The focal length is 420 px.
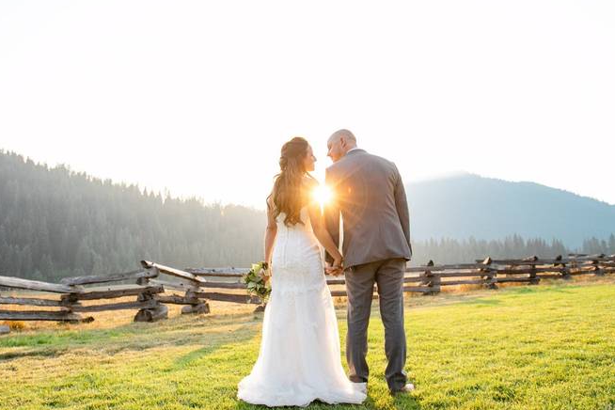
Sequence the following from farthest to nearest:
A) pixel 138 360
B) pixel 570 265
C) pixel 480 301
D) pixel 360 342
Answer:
1. pixel 570 265
2. pixel 480 301
3. pixel 138 360
4. pixel 360 342

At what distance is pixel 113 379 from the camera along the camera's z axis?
546 cm

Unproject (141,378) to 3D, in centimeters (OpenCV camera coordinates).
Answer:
(-211, 222, 546)

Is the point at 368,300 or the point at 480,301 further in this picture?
the point at 480,301

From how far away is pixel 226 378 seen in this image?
523 cm

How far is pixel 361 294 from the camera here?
15.5ft

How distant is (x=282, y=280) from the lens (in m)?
4.80

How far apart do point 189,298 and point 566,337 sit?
11.6 meters

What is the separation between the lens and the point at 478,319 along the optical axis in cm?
927

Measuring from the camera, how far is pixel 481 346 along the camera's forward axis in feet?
20.5

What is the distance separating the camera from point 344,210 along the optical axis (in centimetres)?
482

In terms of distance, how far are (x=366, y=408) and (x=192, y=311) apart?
39.0ft

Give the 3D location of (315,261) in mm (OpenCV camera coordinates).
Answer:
(97, 641, 4783)

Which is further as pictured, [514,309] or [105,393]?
[514,309]

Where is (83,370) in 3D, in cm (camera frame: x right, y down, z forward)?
(-321, 238, 613)

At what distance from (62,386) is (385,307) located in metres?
4.08

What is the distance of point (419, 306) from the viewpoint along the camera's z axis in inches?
589

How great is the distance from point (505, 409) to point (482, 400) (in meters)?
0.27

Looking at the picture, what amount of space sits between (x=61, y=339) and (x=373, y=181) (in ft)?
29.0

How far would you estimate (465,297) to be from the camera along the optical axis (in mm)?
17170

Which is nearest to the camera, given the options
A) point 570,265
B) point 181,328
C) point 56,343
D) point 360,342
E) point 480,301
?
point 360,342

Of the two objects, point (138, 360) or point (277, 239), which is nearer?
point (277, 239)

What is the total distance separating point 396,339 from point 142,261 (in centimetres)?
1106
